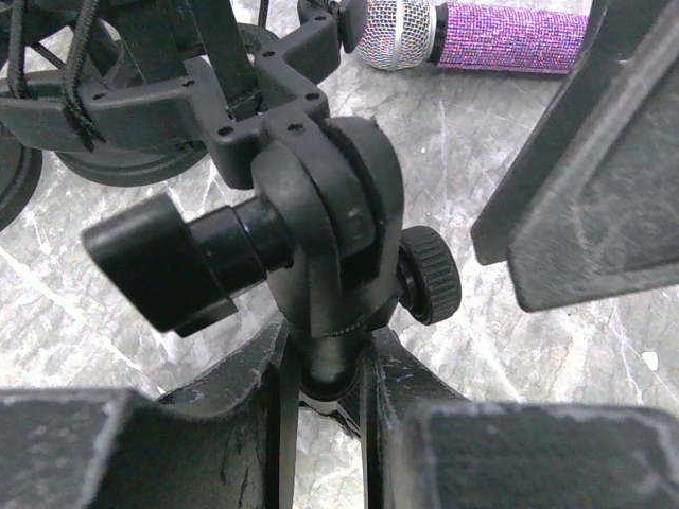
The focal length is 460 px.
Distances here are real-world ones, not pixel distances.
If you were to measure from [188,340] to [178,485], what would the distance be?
0.23 meters

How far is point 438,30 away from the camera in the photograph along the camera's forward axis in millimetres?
298

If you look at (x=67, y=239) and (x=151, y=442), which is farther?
(x=67, y=239)

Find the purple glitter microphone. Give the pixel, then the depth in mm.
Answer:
[509,37], 303 mm

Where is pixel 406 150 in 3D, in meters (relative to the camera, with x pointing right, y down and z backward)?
(0.045, -0.069, -0.301)

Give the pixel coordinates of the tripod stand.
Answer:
(329, 212)

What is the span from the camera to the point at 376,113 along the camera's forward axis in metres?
0.31

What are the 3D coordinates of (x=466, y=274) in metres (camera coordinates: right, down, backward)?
(0.074, 0.011, -0.265)

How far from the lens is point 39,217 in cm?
27.2

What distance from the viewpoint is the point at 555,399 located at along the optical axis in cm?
23.7

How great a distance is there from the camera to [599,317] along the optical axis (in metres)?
0.26

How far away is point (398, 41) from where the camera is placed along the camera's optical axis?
295 millimetres

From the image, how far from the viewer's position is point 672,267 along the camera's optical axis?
0.06 metres

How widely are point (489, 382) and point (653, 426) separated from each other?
0.22m

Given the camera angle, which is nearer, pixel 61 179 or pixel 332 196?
pixel 332 196

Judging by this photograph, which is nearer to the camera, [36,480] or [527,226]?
[36,480]

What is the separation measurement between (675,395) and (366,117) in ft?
0.81

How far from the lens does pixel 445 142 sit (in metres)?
0.30

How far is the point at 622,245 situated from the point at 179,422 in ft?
0.21
